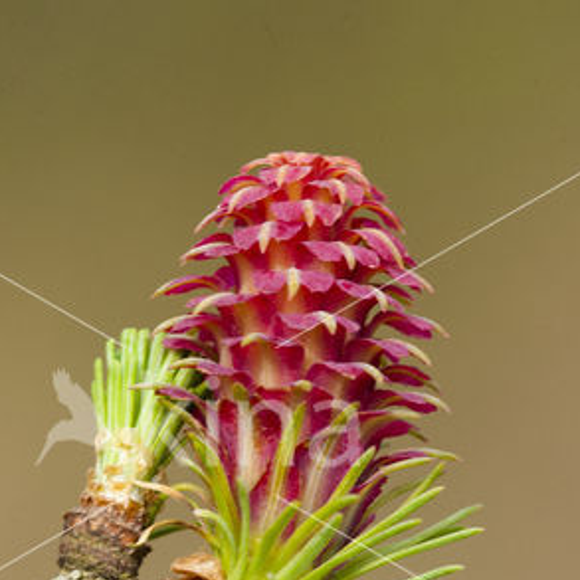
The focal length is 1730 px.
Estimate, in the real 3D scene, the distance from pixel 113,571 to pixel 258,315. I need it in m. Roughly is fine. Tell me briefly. Estimated: 0.02 metres.
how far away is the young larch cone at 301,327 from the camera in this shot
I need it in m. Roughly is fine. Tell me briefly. 0.10 metres from the camera.
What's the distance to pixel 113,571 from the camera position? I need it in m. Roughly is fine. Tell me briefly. Roughly 0.10 metres from the viewpoint.
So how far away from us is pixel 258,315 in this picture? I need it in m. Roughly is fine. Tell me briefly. Depth: 0.10 metres.
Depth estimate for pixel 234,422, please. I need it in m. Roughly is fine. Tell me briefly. 0.10 metres.
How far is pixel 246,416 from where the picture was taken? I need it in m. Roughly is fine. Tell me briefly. Close to 0.10 metres.
